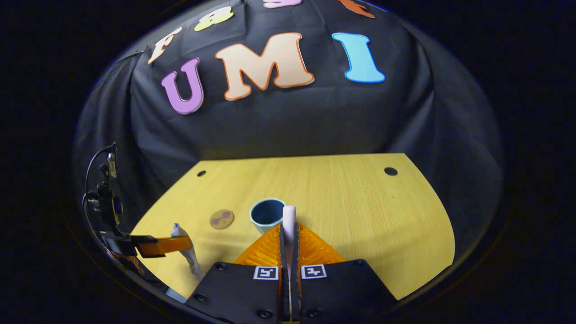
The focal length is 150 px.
- From where the camera stands, is the tube @ (186, 252) or the pale pink toothbrush @ (289, 217) closer?
- the pale pink toothbrush
- how far away is the black cloth wall @ (278, 121) from the cup @ (266, 215)
- 41.4 cm
- How much more depth does the cup @ (266, 215) have than point (316, 263)?
- 25.0 cm
